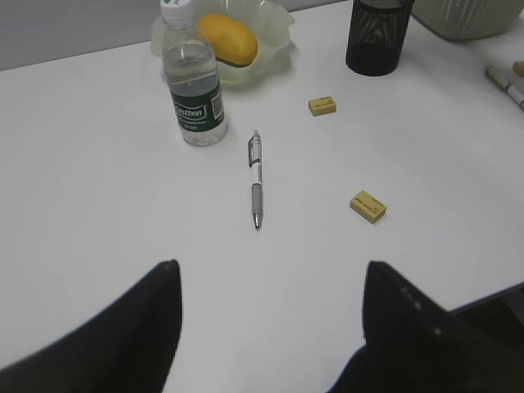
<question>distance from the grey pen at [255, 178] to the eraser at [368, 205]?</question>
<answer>about 127 millimetres</answer>
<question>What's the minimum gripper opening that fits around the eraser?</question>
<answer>about 23 millimetres</answer>
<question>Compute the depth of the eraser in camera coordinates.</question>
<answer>about 423 millimetres</answer>
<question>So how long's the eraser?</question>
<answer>about 35 millimetres</answer>
